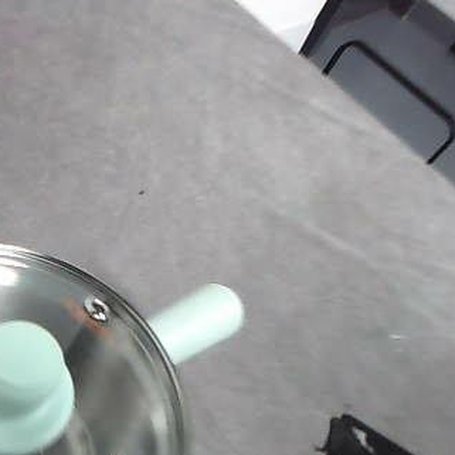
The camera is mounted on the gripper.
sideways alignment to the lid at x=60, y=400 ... 29 mm to the left
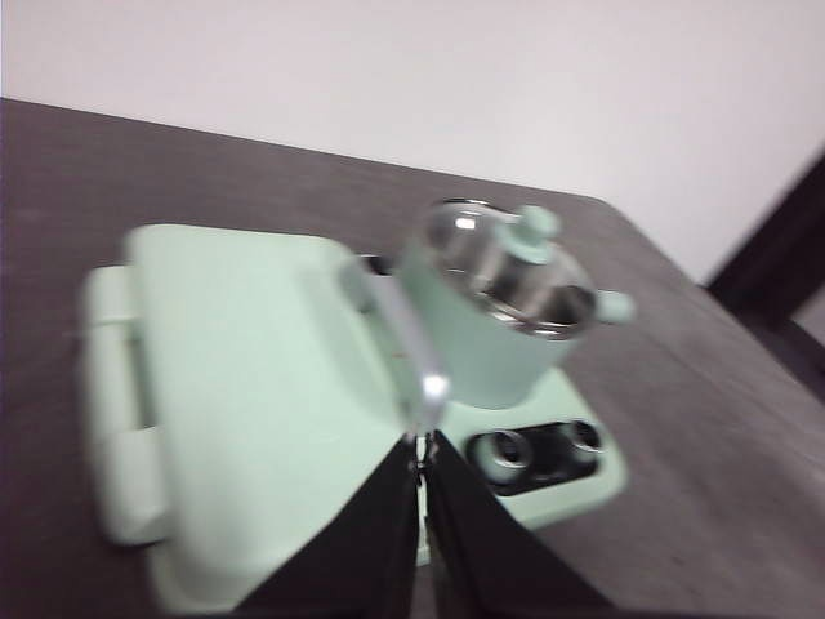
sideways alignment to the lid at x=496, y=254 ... 57 mm to the right
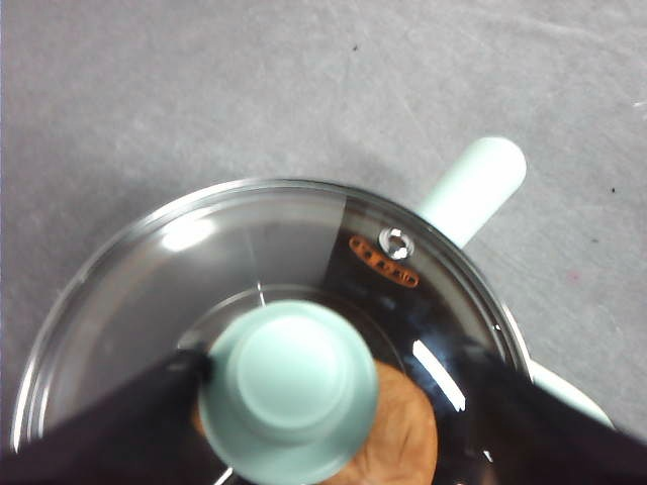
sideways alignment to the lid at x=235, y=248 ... 40 mm to the left
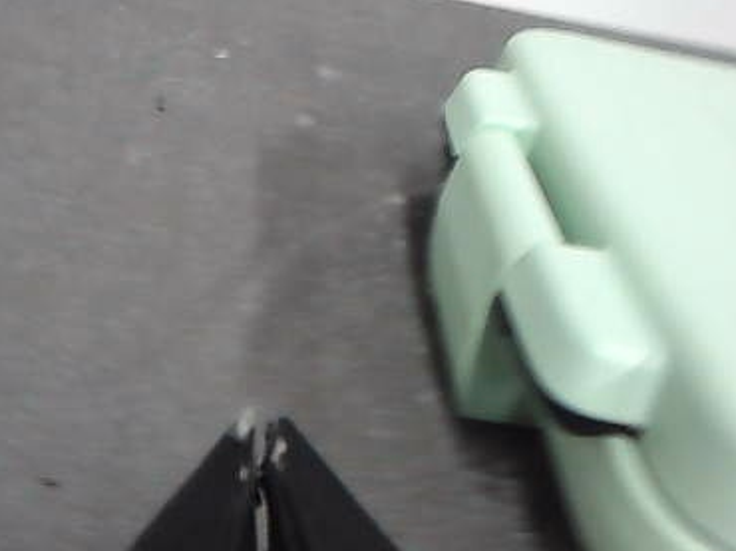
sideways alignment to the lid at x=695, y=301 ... 112 mm to the right
